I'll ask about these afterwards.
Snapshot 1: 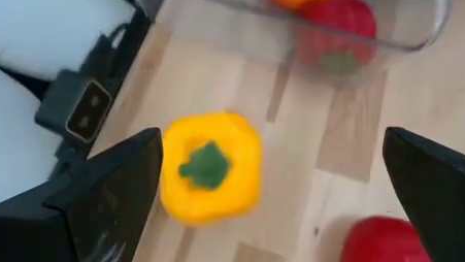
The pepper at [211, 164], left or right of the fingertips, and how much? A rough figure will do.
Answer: For the pepper at [211, 164]: 31 mm left.
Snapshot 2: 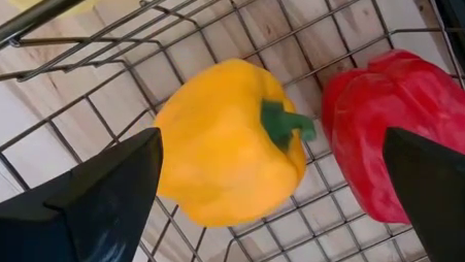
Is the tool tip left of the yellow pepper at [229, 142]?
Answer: No
